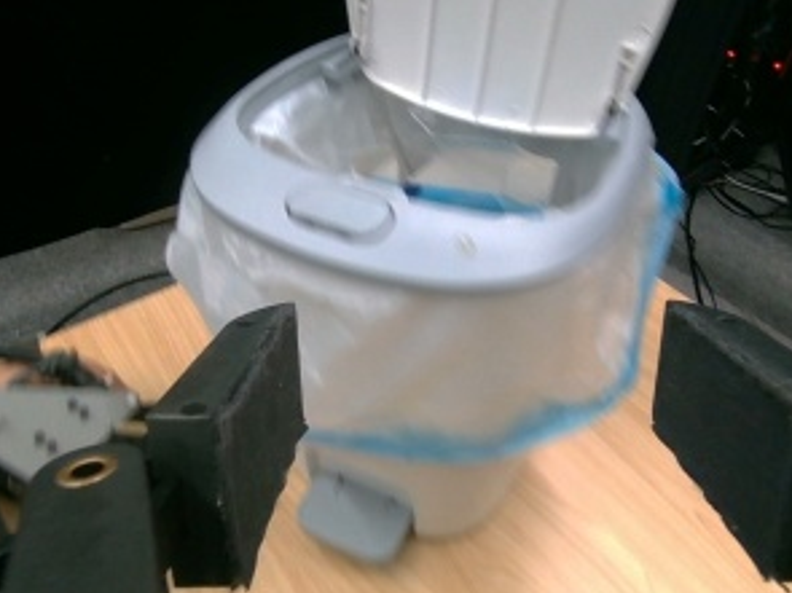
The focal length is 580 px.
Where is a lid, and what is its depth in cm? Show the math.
Location: (519, 52)
Edge pixels: (361, 56), (648, 56)
Span in pixels = 648 − 361 = 287 px
Real span ≈ 15.5 cm
Depth = focal length × real span ÷ span in pixels = 580 × 15.5 ÷ 287 = 31.3 cm
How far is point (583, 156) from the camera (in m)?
0.31
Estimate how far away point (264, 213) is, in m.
0.22
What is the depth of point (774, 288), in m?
1.56
